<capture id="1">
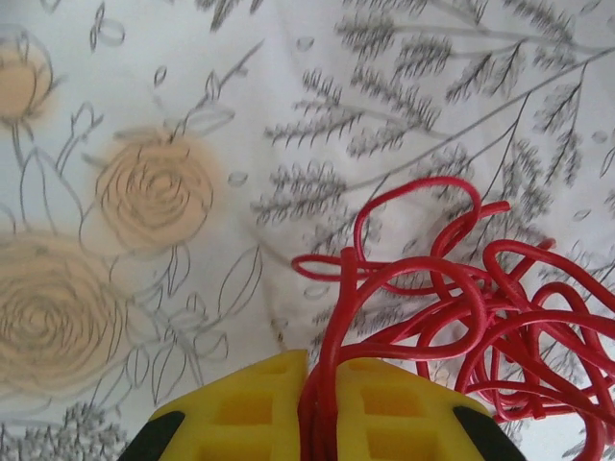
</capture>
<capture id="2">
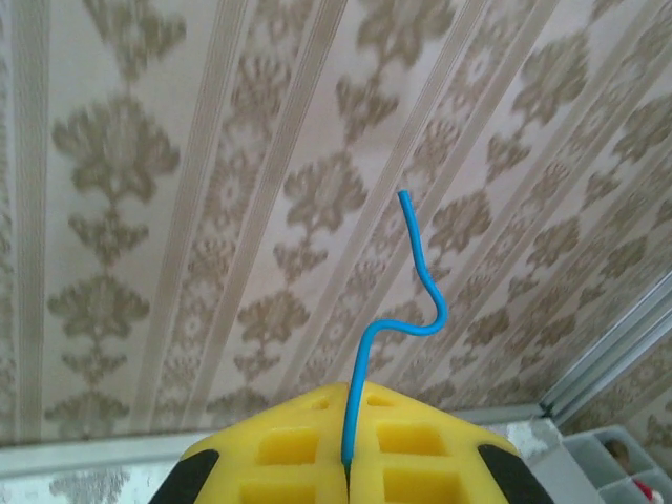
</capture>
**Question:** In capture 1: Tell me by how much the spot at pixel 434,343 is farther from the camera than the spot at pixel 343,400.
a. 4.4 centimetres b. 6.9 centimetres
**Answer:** a

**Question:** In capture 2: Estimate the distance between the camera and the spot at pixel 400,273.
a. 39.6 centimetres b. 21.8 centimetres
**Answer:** a

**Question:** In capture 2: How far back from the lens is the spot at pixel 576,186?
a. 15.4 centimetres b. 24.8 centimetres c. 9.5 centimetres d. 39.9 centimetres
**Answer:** d

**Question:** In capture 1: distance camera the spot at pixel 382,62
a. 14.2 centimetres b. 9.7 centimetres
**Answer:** b

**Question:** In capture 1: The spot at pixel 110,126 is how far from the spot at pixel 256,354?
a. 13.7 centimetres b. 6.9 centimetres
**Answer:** b

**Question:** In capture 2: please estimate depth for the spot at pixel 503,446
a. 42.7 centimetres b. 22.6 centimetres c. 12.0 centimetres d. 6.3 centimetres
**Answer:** d

